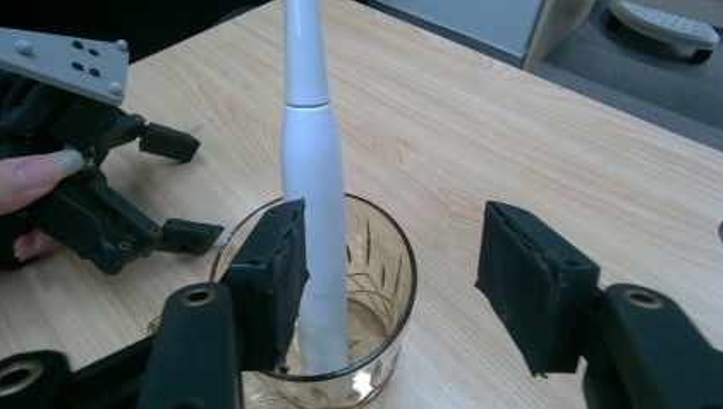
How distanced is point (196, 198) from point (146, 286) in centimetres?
7.6

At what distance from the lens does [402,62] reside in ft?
1.309

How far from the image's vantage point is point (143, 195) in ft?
0.969

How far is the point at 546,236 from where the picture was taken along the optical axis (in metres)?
0.080

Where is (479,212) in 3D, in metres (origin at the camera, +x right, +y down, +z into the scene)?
(0.088, 0.006, 0.278)

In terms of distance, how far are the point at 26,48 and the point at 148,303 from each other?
15.3cm

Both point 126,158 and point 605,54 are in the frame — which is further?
point 605,54

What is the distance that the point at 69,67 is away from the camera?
0.582 feet

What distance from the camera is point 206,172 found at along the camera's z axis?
1.017 ft

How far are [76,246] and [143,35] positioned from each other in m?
1.390

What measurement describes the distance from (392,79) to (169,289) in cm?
27.8

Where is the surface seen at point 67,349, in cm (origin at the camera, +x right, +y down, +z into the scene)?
(-17.6, 8.7, 22.2)

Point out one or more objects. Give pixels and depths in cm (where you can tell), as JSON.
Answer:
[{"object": "white toothbrush handle", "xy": [311, 160], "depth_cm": 13.2}, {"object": "glass", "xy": [376, 282]}]

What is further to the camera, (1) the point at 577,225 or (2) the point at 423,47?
(2) the point at 423,47

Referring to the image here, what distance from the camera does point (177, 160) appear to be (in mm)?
318

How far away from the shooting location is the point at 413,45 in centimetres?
41.9

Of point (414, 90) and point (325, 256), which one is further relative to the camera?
point (414, 90)

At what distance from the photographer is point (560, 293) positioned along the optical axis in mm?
69
